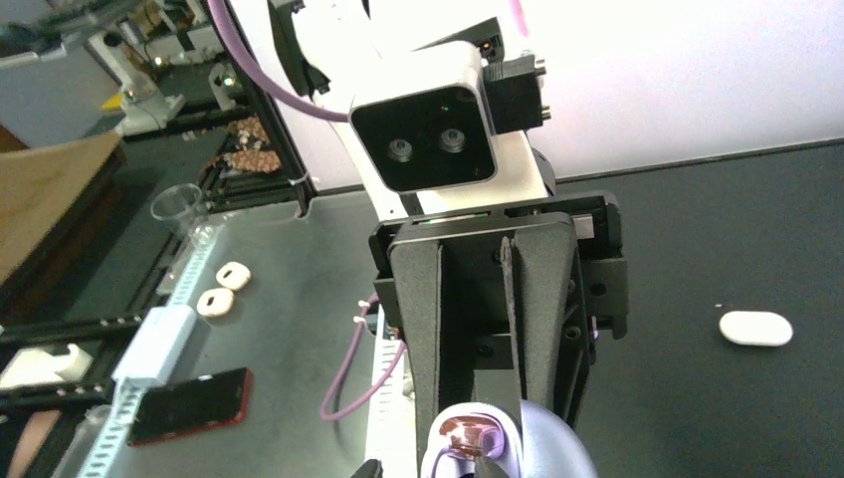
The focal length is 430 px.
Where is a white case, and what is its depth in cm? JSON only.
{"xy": [755, 328], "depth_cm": 48.2}
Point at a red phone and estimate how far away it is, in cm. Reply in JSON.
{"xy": [189, 403], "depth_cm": 56.4}
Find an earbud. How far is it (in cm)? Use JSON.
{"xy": [466, 438], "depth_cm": 11.1}
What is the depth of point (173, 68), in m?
1.30
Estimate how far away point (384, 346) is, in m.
0.58
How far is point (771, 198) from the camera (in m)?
0.63
